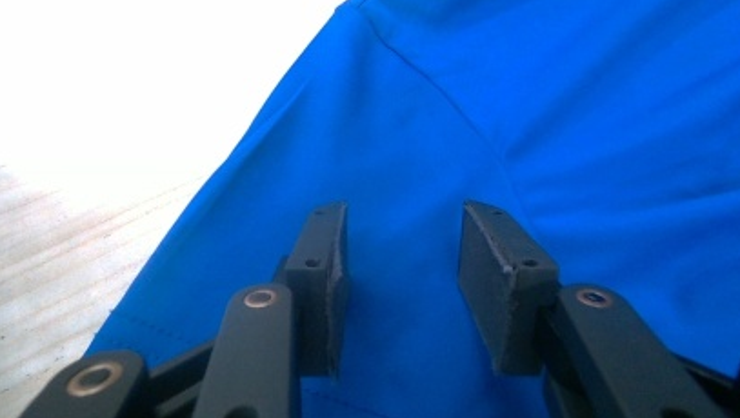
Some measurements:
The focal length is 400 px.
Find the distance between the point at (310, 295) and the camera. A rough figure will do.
Roughly 3 in

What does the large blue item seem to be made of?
It seems to be made of soft woven or knitted fabric.

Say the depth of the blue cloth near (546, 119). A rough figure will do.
Roughly 5 in

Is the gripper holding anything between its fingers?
No, the fingers are open and empty.

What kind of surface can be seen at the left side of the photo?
It is a pale surface with a wood-like grain, brightly washed out toward the top.

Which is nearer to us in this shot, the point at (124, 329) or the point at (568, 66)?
The point at (124, 329)

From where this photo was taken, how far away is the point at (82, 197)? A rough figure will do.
Roughly 5 in

